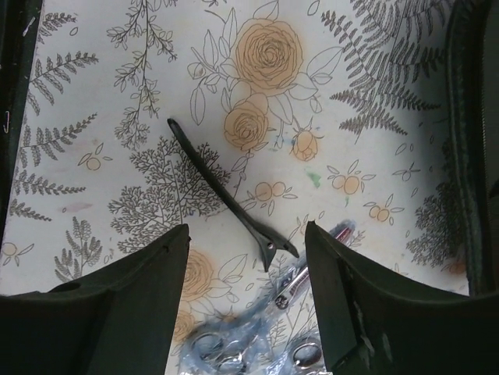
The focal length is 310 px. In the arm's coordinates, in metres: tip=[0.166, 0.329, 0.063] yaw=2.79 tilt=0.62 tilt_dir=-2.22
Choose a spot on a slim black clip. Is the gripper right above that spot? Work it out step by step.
Slim black clip: at (222, 195)
Spot straight below the gripper: (232, 200)
Error right in the image ≈ -0.006 m
Error up in the image ≈ 0.004 m
Image right, in the arm's axes = (cos(yaw), sin(yaw)) = (cos(2.79), sin(2.79)) = (-0.939, 0.344)
Image up, in the arm's axes = (-sin(yaw), cos(yaw)) = (-0.344, -0.939)
Move = error right · image right + error up · image up = -0.006 · (-0.939, 0.344) + 0.004 · (-0.344, -0.939) = (0.004, -0.006) m
Goal = tip + move = (0.166, 0.329) + (0.004, -0.006) = (0.170, 0.323) m
Length of the move = √(0.004² + (-0.006)²) = 0.007 m
Lined up (within 0.02 m)? 0.007 < 0.02, so yes
